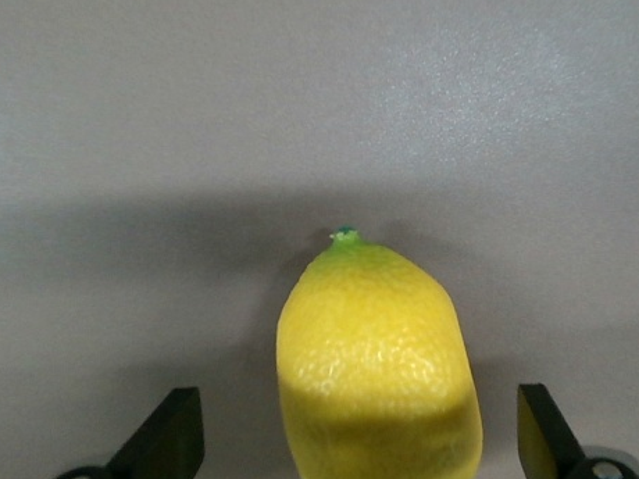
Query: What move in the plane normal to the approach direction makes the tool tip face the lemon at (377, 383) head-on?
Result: 0.6 cm right, 1.6 cm up
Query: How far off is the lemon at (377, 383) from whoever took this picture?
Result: around 13.6 cm
